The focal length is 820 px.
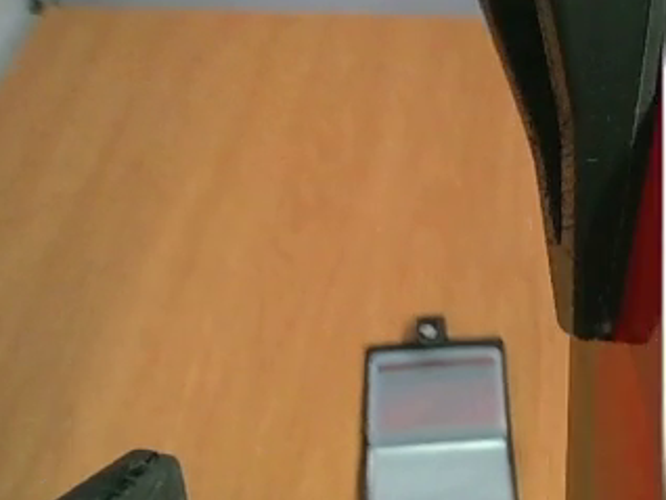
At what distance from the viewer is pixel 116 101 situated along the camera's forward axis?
843 millimetres

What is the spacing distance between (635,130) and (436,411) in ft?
1.614

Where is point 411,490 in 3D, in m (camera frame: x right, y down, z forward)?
(0.053, 0.160, 0.550)

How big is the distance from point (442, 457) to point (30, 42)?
651mm

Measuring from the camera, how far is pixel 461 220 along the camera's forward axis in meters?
0.683

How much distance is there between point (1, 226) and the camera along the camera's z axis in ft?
2.520

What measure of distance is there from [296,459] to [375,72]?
394 millimetres

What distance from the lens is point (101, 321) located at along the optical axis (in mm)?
688

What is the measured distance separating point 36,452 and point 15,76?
1.429 feet

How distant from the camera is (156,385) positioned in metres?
0.645

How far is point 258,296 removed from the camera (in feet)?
2.217

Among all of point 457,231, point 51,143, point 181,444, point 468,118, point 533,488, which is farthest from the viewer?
point 51,143

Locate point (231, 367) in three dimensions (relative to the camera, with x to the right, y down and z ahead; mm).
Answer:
(-75, 88, 643)

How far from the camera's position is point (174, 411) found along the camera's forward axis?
62.9 centimetres

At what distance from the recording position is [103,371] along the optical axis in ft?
2.170

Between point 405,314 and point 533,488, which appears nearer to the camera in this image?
point 533,488

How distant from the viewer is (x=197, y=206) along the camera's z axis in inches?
29.26

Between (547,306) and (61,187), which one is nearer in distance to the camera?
(547,306)

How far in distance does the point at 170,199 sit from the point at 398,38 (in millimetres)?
282

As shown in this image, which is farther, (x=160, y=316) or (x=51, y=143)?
(x=51, y=143)

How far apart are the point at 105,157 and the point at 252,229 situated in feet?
0.588

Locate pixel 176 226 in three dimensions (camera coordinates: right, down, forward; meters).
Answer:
(-0.133, -0.021, 0.733)

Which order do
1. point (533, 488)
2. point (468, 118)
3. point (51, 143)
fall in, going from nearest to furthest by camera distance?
point (533, 488) < point (468, 118) < point (51, 143)
